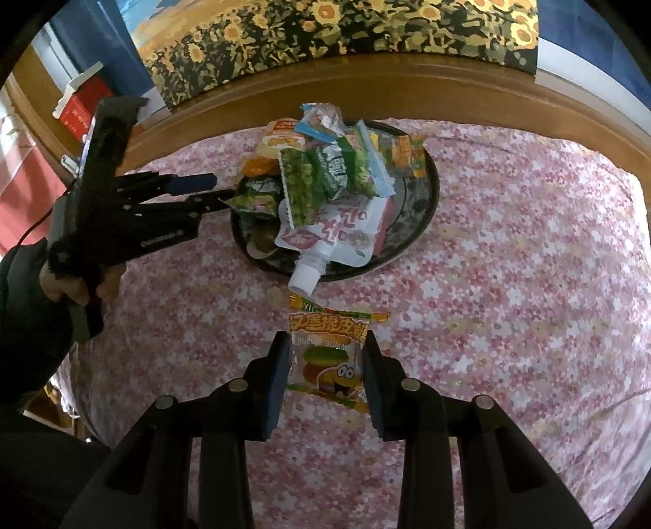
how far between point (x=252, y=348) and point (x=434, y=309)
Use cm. 12.3
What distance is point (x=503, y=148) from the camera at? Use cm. 16.7
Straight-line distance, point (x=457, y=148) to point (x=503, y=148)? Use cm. 4.9
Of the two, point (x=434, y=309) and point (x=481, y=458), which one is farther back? point (x=434, y=309)
